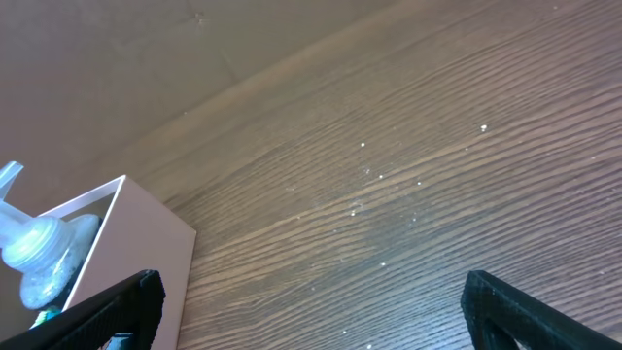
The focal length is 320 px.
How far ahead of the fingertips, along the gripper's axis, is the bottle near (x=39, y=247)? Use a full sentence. The forward distance from the fingertips along the approach axis to the bottle near (x=39, y=247) is 11.3 cm.
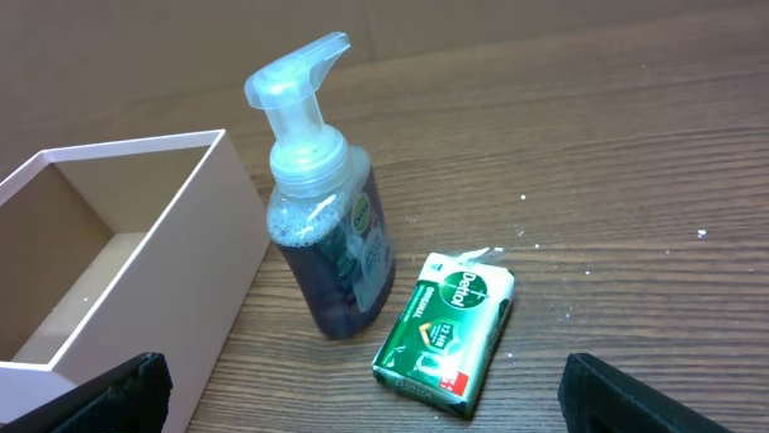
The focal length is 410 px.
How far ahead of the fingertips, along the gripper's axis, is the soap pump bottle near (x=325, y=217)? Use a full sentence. The forward distance from the fingertips along the approach axis to the soap pump bottle near (x=325, y=217) is 12.3 cm.
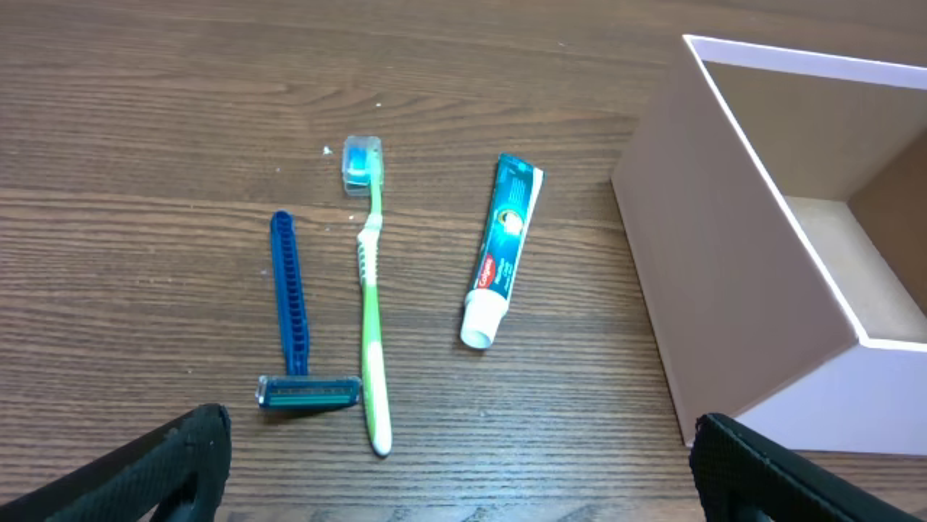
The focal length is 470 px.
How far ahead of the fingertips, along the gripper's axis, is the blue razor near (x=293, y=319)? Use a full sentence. The forward distance from the fingertips along the approach axis to the blue razor near (x=293, y=319) is 11.3 cm.
